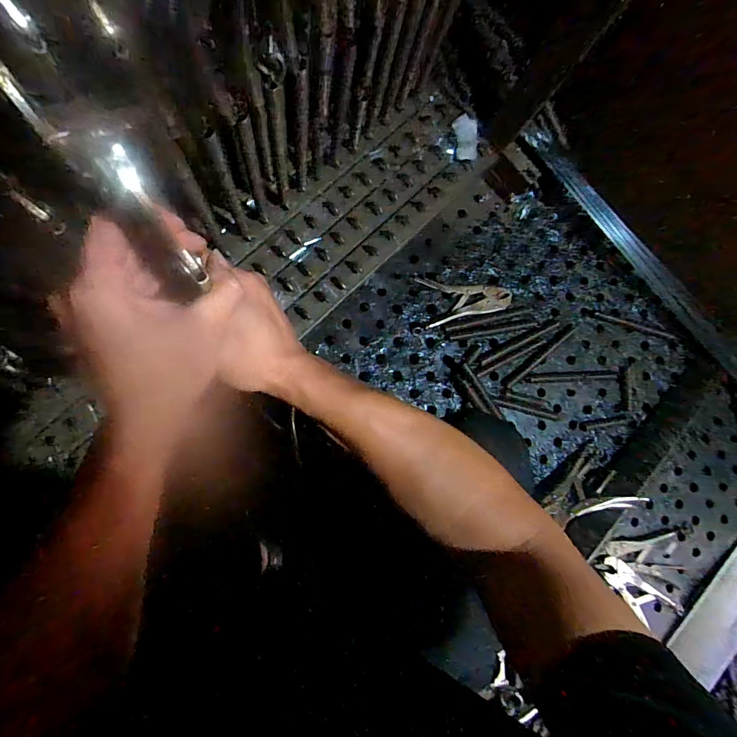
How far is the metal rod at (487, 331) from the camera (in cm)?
89.6
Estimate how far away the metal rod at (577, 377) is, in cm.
93.6
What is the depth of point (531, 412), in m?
0.90
